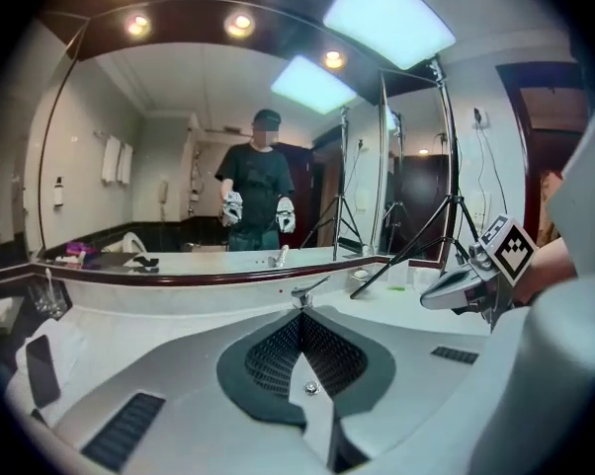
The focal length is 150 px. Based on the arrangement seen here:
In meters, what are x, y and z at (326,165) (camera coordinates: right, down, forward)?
(0.376, -0.935, 1.790)

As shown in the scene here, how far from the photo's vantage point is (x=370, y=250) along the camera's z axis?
89.4 centimetres

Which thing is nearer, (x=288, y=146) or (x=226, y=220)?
(x=226, y=220)

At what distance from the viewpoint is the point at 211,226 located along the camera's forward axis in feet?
6.182

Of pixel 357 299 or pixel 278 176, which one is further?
pixel 278 176

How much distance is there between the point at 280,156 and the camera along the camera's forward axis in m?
1.023

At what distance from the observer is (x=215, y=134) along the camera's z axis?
5.058ft

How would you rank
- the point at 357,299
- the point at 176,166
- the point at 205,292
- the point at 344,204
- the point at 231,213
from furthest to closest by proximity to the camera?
the point at 176,166 > the point at 344,204 > the point at 231,213 > the point at 357,299 > the point at 205,292

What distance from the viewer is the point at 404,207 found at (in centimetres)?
78.4

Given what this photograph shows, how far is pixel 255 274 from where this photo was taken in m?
0.414

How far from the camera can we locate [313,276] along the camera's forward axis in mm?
498

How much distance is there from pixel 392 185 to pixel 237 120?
6.054 feet

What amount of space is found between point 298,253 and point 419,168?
95.4cm

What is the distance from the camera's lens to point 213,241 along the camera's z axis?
76.20 inches

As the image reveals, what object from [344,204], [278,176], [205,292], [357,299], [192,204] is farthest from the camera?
[192,204]

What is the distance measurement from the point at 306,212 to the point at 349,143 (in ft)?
3.572

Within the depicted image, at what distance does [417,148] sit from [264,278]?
3.606 feet

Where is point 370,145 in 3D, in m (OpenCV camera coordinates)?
(0.541, -0.685, 0.935)

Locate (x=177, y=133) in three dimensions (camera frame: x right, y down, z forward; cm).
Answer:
(-131.6, -112.1, 115.6)

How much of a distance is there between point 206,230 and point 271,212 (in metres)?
1.324

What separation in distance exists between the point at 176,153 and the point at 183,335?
5.876 ft

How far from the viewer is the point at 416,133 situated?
0.661 metres

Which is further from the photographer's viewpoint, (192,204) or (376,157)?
(192,204)
